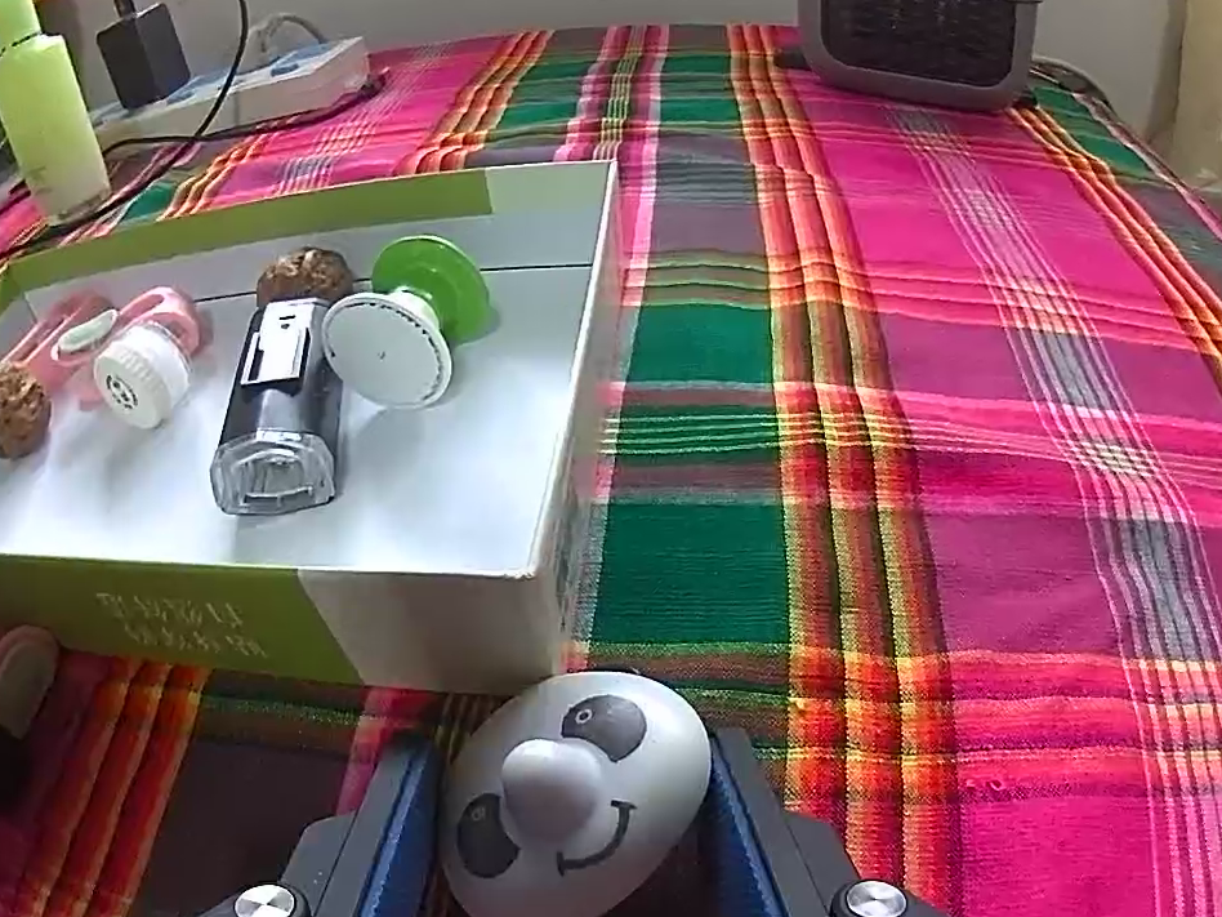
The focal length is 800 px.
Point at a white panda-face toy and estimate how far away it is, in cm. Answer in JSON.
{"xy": [569, 796], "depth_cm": 10.2}
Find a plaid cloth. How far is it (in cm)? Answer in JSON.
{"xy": [991, 494], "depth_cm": 15.5}
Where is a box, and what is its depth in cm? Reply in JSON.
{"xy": [440, 575], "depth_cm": 11.5}
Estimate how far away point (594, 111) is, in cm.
32.7
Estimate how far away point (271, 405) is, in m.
0.170
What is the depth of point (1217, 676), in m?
0.119
